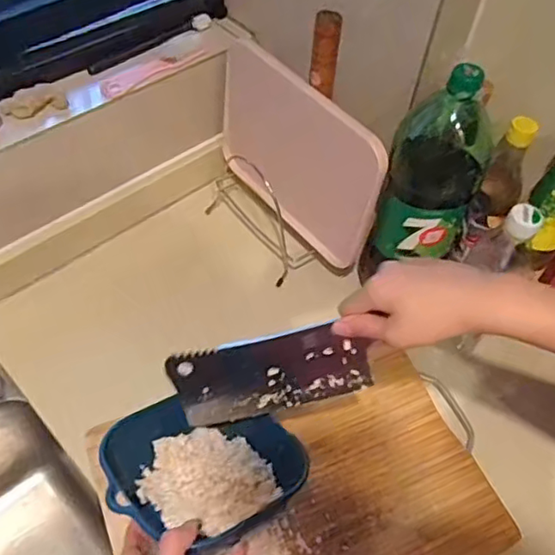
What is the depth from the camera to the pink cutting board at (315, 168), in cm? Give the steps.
Edges: (234, 39), (349, 267)
Actual size parallel to the image plane ≈ 31.3 cm
Apparent size = sqrt((349 - 234)^2 + (267 - 39)^2) = 255 px
Focal length ≈ 590 px
Distance = focal length * actual size / apparent size = 590 * 31.3 / 255 = 72.4 cm
